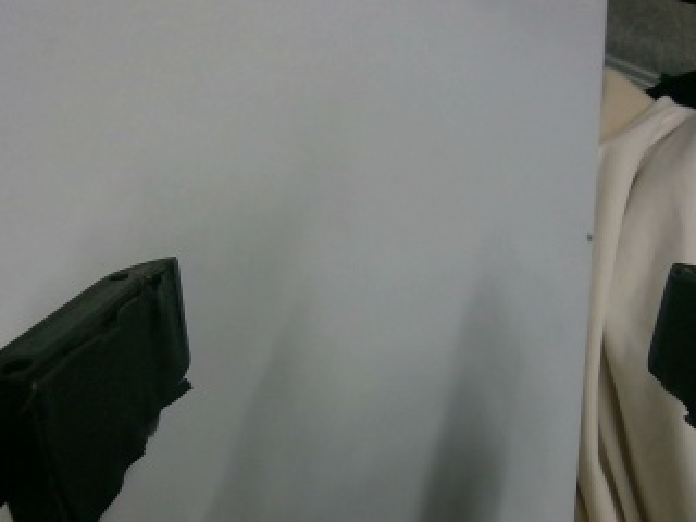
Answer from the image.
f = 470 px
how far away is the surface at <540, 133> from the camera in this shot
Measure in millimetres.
180
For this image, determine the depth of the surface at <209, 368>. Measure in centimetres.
12.6
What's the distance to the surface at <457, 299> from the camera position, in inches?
5.7
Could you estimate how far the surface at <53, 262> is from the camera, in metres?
0.133
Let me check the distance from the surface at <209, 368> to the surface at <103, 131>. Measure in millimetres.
86
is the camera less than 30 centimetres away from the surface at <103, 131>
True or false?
True.
